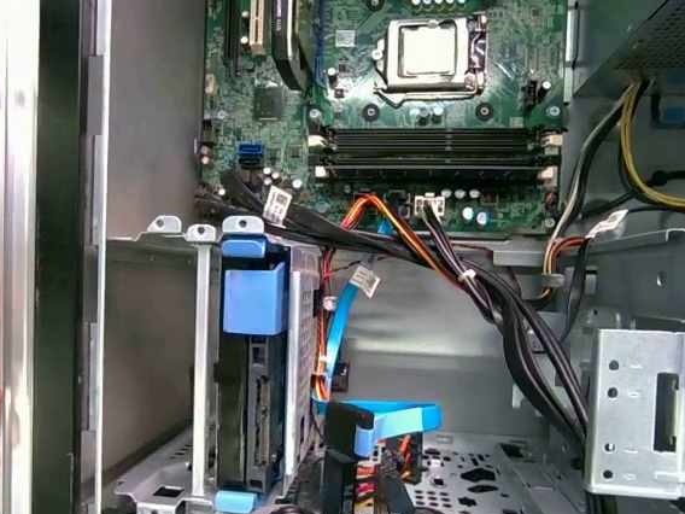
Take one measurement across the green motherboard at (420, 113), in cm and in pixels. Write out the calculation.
Real size ≈ 24.2 cm
Opposite edges: (205, 106), (561, 118)
Size in pixels = sqrt((561 - 205)^2 + (118 - 106)^2) = 356 px
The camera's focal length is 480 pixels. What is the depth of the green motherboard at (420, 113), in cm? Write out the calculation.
Distance = focal length * real size / size in pixels = 480 * 24.2 / 356 = 32.6 cm
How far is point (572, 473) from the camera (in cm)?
28.3
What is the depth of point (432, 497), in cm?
25.8
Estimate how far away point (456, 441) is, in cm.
33.8
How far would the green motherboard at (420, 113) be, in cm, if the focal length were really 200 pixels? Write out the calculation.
Distance = focal length * real size / size in pixels = 200 * 24.2 / 356 = 13.6 cm
